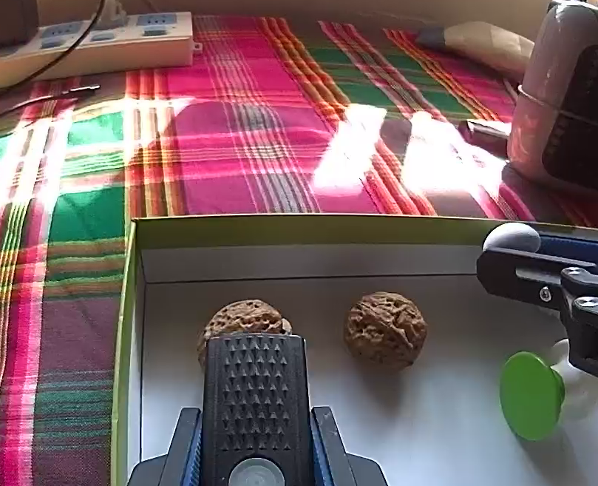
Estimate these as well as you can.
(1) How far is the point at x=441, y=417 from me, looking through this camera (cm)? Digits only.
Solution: 15.5
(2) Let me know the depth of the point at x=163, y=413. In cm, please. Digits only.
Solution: 13.8
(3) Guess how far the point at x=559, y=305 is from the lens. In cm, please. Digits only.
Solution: 13.6
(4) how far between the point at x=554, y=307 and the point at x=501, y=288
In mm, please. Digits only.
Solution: 28
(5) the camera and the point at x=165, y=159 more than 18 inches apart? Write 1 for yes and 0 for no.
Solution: 0
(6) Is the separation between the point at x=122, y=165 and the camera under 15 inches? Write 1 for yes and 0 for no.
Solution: 1
